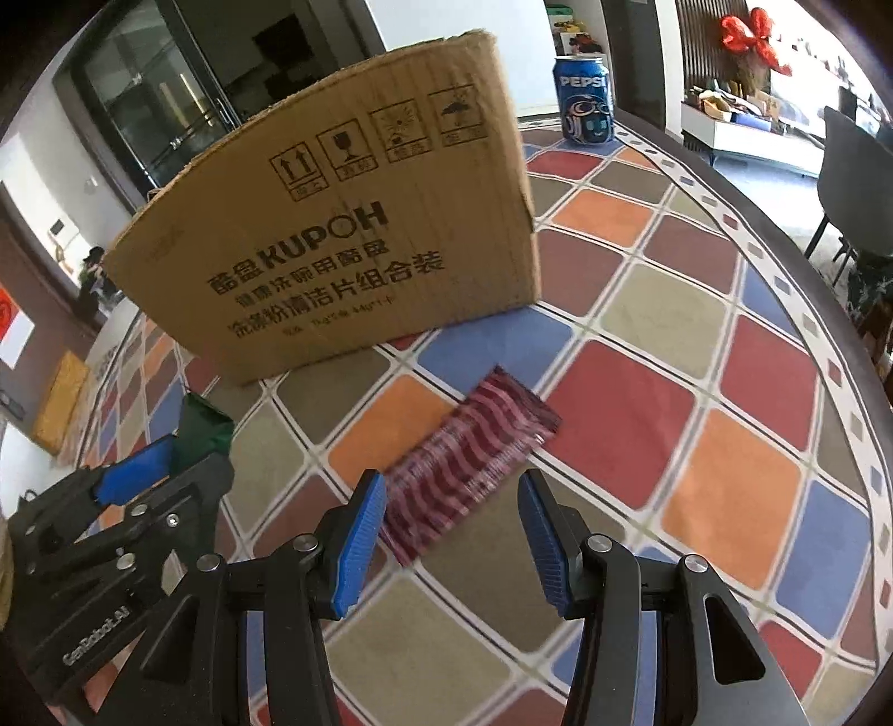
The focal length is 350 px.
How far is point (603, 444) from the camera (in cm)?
14.3
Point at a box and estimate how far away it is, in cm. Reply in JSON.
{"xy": [335, 234], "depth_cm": 13.5}
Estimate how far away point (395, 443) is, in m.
0.172
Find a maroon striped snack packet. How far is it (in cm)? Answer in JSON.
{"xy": [468, 467], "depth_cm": 14.6}
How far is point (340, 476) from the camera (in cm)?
17.0
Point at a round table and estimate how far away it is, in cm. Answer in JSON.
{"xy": [725, 391], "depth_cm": 13.5}
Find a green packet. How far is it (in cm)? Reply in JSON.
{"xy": [203, 430], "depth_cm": 11.9}
